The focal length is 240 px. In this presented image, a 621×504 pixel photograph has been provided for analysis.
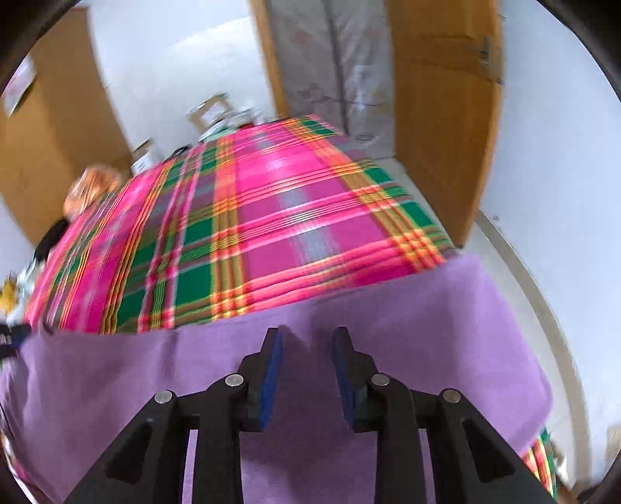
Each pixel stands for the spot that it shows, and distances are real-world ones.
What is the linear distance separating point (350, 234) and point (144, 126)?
1.557 m

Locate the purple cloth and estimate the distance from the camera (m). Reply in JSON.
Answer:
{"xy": [427, 330], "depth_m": 0.114}

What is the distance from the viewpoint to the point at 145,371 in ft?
0.400

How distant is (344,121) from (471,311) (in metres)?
1.723

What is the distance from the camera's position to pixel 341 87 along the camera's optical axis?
1.234m

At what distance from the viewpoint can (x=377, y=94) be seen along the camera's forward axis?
4.202ft

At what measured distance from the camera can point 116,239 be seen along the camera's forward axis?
26.1 cm

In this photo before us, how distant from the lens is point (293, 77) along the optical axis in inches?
44.92

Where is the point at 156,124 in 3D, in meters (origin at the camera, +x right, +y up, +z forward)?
(-0.903, 0.885, 1.005)

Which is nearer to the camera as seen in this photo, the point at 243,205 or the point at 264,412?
the point at 264,412

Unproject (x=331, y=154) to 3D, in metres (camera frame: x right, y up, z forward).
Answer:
(0.031, 0.160, 0.292)

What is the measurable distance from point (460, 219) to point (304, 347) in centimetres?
112.3

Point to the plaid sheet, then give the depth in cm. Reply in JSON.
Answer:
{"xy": [271, 216], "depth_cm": 21.8}

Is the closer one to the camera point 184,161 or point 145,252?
point 145,252

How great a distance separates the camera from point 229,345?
0.130 metres

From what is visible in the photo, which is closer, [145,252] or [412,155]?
[145,252]

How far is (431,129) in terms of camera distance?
3.162 ft

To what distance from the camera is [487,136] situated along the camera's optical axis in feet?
1.876

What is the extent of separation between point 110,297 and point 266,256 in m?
0.182
